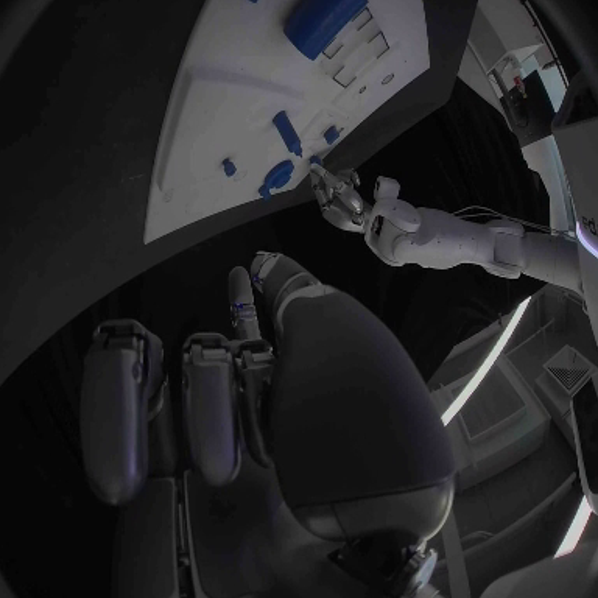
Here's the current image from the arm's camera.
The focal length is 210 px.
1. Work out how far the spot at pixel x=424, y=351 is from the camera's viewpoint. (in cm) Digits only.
108.0
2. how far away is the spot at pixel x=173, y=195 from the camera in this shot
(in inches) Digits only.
8.5
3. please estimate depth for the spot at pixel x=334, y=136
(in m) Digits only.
0.323
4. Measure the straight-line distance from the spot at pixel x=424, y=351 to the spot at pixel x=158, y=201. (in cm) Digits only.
129.5
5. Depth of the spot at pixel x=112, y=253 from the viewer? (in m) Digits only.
0.209
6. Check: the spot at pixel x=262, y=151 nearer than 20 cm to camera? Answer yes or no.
no
